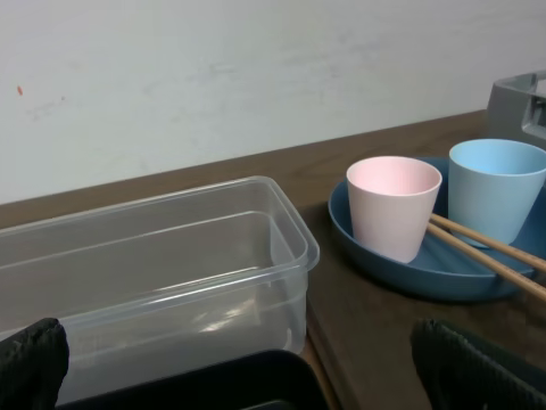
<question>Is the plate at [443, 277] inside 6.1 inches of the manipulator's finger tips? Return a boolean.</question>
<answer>false</answer>
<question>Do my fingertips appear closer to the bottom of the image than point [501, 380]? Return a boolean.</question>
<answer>false</answer>
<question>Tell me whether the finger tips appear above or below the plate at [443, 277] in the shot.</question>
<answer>below</answer>
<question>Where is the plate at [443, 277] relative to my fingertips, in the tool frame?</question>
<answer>right 6.0 inches, down 3.7 inches and forward 5.9 inches</answer>
